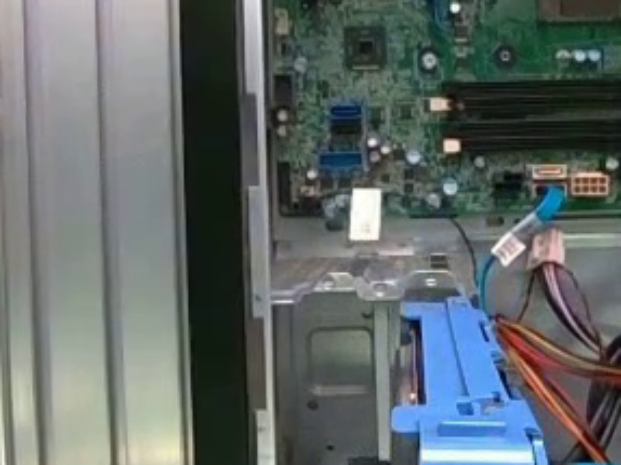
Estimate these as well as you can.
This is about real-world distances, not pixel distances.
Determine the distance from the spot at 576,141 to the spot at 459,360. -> 10.4 in.
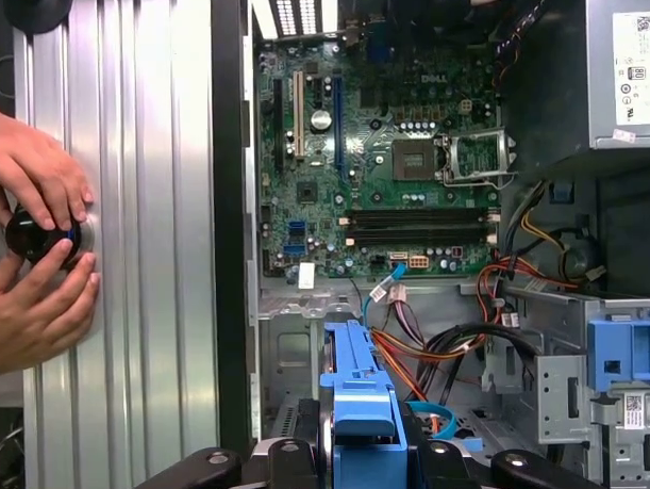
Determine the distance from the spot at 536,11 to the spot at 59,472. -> 26.0 in.
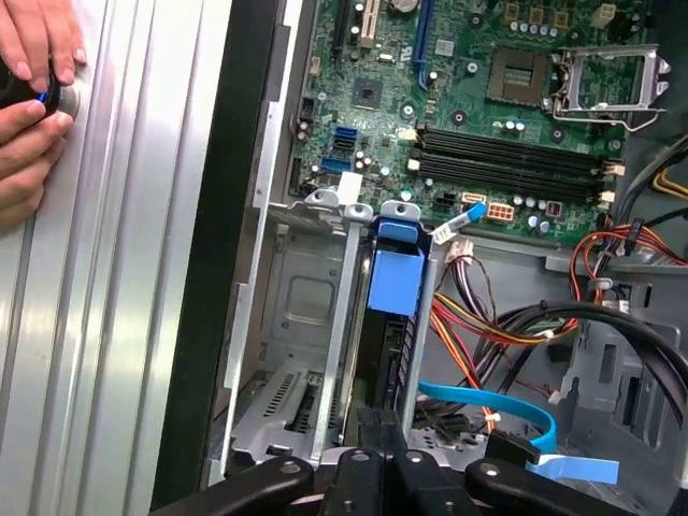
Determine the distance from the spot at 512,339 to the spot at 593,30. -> 9.5 in.
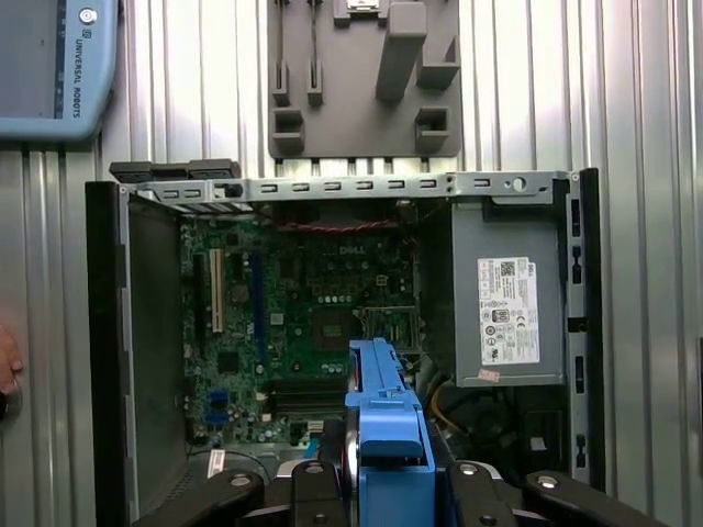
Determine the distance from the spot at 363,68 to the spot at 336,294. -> 9.6 in.
